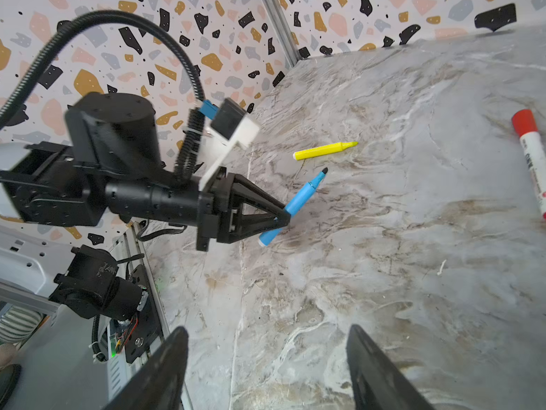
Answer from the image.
<question>Depth of the blue pen @ [303, 193] from the viewer? Reply in plain English.</question>
<answer>The range from the camera to the blue pen @ [303, 193] is 28.3 centimetres.</answer>
<question>depth from camera for the spot at [449, 320]
Reply in plain English.</question>
<answer>Seen from the camera, the spot at [449, 320] lies at a depth of 22.4 centimetres.</answer>
<question>Check which of the spot at [62, 236] and the spot at [206, 233] is farther from the camera. Reply in plain English.</question>
<answer>Of the spot at [62, 236] and the spot at [206, 233], the camera is farther from the spot at [62, 236].</answer>
<question>Between the spot at [177, 312] and the blue pen @ [303, 193], how far is it? Reply in plain English.</question>
<answer>The vector from the blue pen @ [303, 193] to the spot at [177, 312] has a length of 29.8 centimetres.</answer>
<question>Find the distance between the spot at [177, 312] and the camera. Reply in plain English.</question>
<answer>As far as I can tell, the spot at [177, 312] is 40.2 centimetres from the camera.</answer>
<question>Which is closest to the camera between the spot at [154, 15] and the spot at [505, 170]? Reply in plain English.</question>
<answer>Weighing the spot at [154, 15] against the spot at [505, 170] for camera distance, the nearer is the spot at [505, 170].</answer>
<question>How far from the camera would you say the spot at [235, 376] is? Reply in plain English.</question>
<answer>The spot at [235, 376] appears at a camera distance of 29.2 centimetres.</answer>
<question>Judging from the image, how far is the spot at [154, 15] from the spot at [206, 233]? Reply in plain English.</question>
<answer>The distance separating the spot at [154, 15] and the spot at [206, 233] is roughly 62.3 centimetres.</answer>
